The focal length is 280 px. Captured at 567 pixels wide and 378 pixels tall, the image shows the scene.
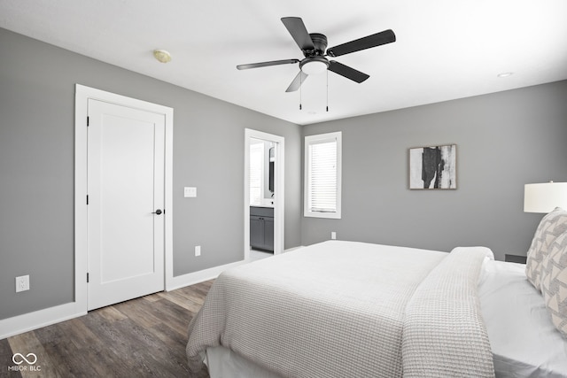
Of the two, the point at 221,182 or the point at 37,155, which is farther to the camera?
the point at 221,182

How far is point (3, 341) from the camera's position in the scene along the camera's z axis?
7.15 ft

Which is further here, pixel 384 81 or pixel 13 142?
pixel 384 81

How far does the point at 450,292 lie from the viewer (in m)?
1.25

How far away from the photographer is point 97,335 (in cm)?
226

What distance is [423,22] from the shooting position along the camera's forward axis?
2.13 meters

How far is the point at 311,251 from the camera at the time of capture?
2.42 meters

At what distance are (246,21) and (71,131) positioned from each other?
1874mm

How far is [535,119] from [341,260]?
3.10m

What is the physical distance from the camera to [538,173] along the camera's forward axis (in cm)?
330

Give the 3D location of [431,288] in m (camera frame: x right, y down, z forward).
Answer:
(0.70, 0.47, 1.34)

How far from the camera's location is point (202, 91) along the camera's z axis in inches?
143

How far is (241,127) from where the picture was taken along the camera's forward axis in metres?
4.22

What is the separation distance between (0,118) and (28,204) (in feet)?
2.31

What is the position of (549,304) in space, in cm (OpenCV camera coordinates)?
(100, 44, 106)

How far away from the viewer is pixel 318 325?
1300mm

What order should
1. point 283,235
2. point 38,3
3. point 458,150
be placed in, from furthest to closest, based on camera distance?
point 283,235
point 458,150
point 38,3

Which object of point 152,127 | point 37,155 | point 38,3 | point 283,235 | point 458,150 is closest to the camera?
point 38,3

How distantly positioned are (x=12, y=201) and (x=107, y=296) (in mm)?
1188

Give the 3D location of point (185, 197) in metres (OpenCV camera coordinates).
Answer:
(-1.21, 0.11, 3.50)

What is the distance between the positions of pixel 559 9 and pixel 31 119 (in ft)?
13.4

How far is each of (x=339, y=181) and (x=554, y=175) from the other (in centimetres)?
267

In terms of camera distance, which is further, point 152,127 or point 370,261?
point 152,127
